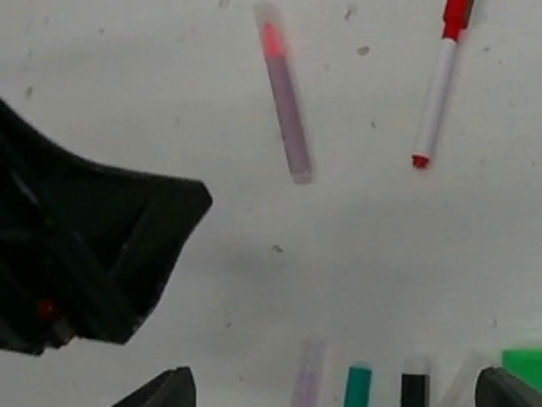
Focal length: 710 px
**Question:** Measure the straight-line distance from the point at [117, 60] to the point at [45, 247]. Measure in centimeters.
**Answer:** 28.7 cm

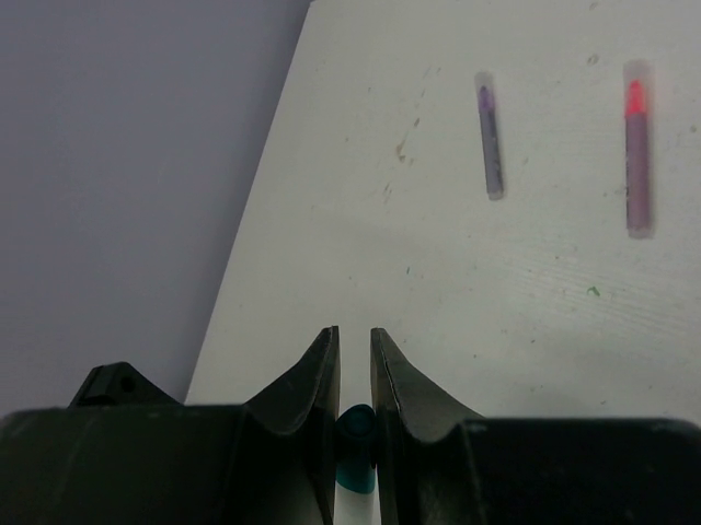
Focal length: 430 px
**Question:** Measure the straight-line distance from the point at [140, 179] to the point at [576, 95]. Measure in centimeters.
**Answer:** 55.1 cm

